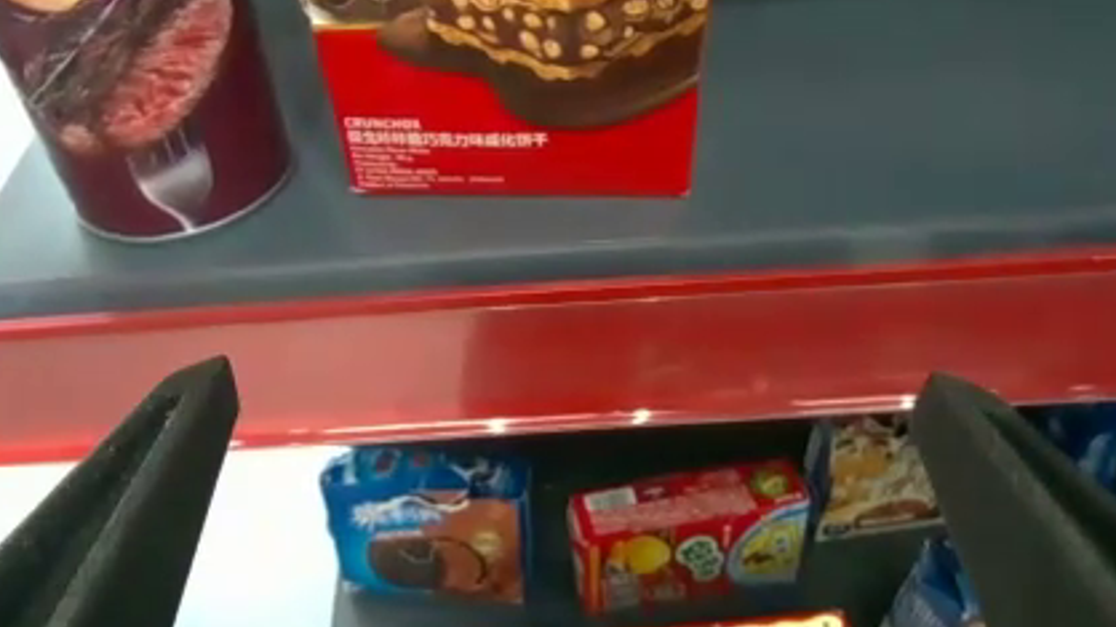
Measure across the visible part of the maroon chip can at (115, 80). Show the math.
True size ≈ 5.8 cm
Opposite edges: (24, 104), (256, 44)
Size in pixels = √((256 − 24)² + (104 − 44)²) = 240 px
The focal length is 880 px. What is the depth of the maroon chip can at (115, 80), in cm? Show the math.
Distance = focal length × true size ÷ size in pixels = 880 × 5.8 ÷ 240 = 21.3 cm
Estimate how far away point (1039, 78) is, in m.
0.26
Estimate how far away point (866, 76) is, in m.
0.27
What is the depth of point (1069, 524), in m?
0.09
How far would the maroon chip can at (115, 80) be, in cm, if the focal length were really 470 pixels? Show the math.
Distance = focal length × true size ÷ size in pixels = 470 × 5.8 ÷ 240 = 11.4 cm
